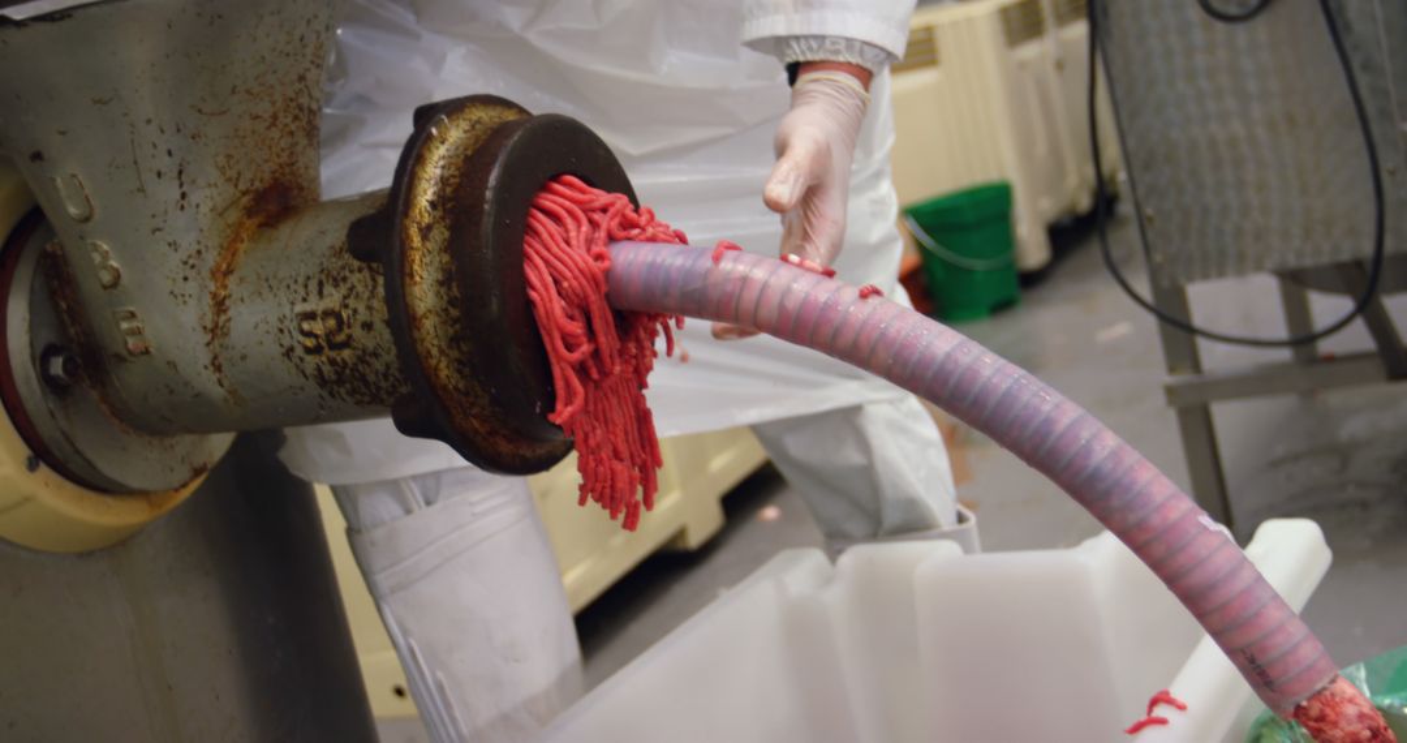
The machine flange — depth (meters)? 1.19 m
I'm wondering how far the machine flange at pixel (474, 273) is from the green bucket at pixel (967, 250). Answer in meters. 3.03 m
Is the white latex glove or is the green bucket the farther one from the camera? The green bucket
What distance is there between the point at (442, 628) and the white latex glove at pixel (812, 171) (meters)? 0.47 m
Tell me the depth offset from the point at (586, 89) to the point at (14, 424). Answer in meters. -0.37 m
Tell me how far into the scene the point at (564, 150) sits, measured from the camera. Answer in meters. 1.27 m
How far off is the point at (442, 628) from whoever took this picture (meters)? 1.61 m
